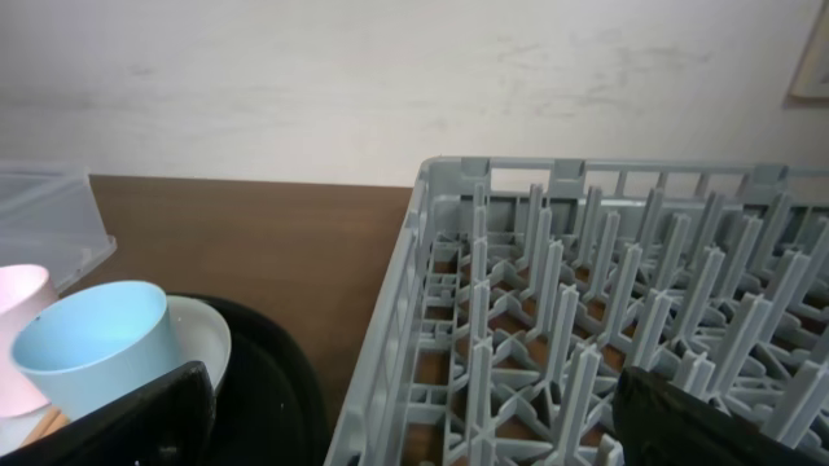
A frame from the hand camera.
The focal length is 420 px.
- fingers to the pink cup @ x=21, y=403 how far
Report lengths in cm. Reply in plain English.
- approx 33.7 cm
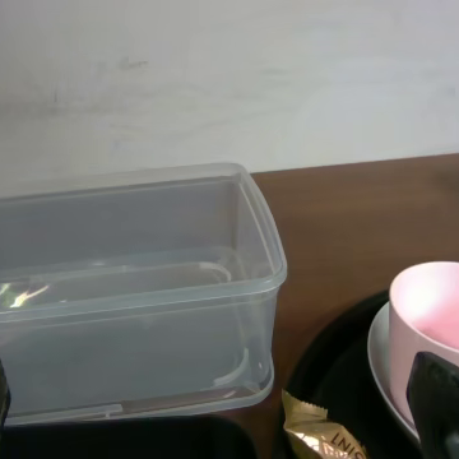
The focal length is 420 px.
- fingers to the gold wrapper @ x=321, y=440 how far
Report lengths in cm. Reply in plain English.
- approx 16.4 cm
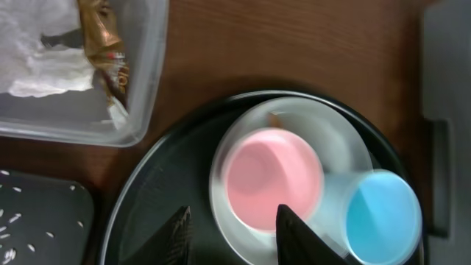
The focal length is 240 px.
- fingers to the pink cup @ x=272, y=168 how far
Report lengths in cm. Reply in plain English.
- approx 16.9 cm
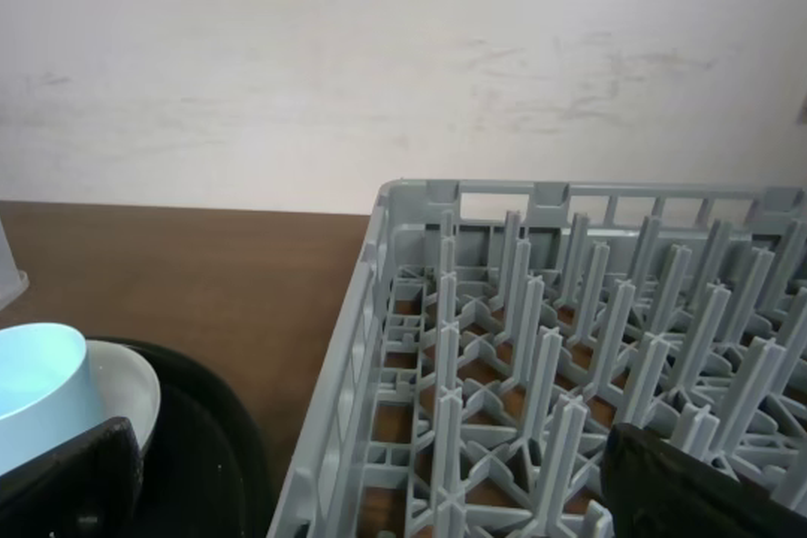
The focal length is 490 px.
- fingers to the blue cup @ x=5, y=398 how far
Report lengths in cm. Reply in plain English.
- approx 26.6 cm
